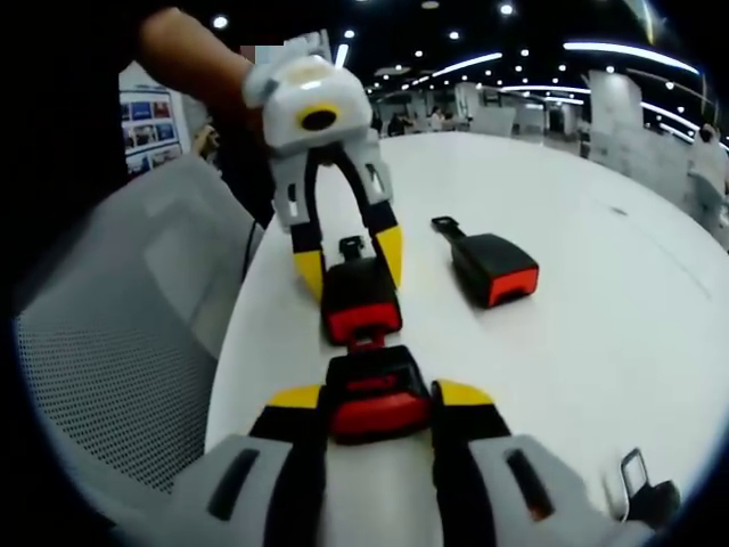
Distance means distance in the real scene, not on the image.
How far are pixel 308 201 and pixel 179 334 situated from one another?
16.5cm

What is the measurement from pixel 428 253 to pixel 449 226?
0.177ft

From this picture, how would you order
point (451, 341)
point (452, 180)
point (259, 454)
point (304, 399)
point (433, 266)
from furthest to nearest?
point (452, 180), point (433, 266), point (451, 341), point (304, 399), point (259, 454)

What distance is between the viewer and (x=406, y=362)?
0.115 meters

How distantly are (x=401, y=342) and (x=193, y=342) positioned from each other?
0.186 m

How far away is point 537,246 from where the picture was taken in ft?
0.688

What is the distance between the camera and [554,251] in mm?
198

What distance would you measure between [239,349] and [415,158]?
0.682m

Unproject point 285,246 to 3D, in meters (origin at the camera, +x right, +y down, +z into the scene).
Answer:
(-0.116, -0.043, 0.302)

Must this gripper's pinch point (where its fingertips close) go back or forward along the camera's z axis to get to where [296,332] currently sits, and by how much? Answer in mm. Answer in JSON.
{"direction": "forward", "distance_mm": 50}

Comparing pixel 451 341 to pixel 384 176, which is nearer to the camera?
pixel 451 341

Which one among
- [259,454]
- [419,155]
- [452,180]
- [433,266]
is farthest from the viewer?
[419,155]

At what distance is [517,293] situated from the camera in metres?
0.152

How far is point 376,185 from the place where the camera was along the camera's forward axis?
178 mm

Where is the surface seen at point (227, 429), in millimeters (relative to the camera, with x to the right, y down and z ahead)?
(-94, 97, 112)

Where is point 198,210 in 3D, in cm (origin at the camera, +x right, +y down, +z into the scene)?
(-23.1, -9.2, 24.8)

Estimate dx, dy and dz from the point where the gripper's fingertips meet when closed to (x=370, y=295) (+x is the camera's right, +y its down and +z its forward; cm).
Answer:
(-0.5, -5.2, 2.4)

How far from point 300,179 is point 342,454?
185 mm

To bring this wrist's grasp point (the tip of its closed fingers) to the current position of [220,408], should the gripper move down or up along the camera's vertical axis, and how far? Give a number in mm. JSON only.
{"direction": "down", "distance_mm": 28}

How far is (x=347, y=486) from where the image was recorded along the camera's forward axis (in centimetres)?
8.4

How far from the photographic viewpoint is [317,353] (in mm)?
157

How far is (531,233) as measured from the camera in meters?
0.232

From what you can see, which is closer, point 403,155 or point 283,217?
point 283,217

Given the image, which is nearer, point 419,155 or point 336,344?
point 336,344

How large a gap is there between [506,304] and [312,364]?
14.5 centimetres

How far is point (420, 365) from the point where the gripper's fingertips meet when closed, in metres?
0.029

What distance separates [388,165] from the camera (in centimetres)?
61.3
